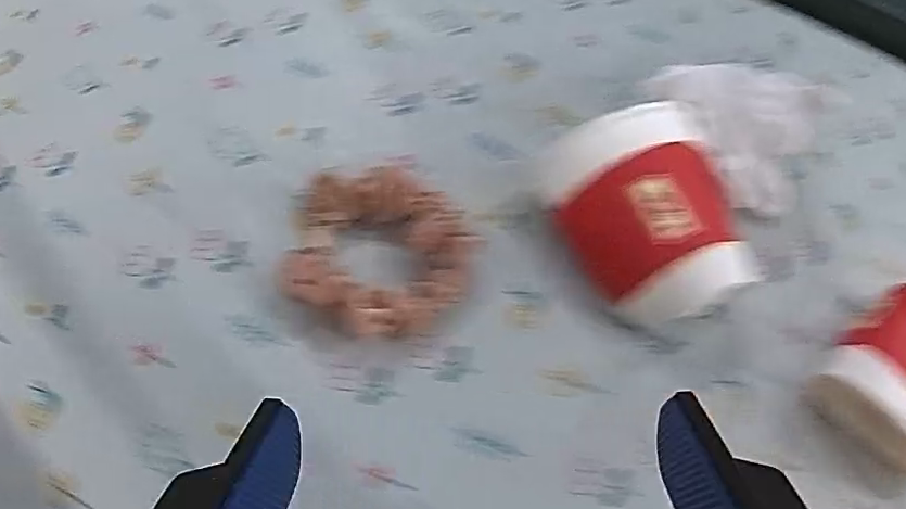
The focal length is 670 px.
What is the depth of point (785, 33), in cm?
40.3
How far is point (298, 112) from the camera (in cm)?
29.9
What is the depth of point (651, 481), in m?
0.237
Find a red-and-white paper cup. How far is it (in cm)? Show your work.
Pixel: (632, 191)
Endpoints: (598, 119), (695, 314)
Apparent size = sqrt((695 - 598)^2 + (314 - 119)^2) = 218 px
Physical size: about 8.8 cm
Depth = focal length * physical size / apparent size = 670 * 8.8 / 218 = 27.0 cm
